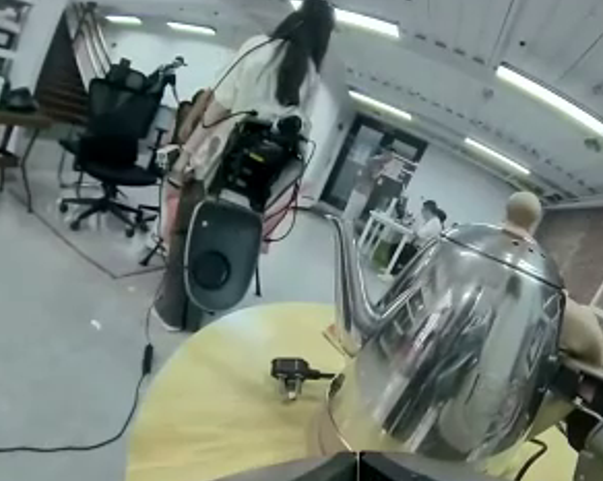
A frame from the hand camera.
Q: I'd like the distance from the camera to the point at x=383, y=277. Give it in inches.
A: 154.4 inches.
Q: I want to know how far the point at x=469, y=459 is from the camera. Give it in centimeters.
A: About 14.1 centimeters.
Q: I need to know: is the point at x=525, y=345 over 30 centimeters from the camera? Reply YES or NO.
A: NO
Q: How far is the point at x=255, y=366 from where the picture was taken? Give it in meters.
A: About 0.296 meters.
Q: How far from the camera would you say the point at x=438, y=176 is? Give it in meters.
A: Looks like 4.979 meters.
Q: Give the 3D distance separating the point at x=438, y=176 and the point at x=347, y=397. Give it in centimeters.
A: About 543.0 centimeters apart.
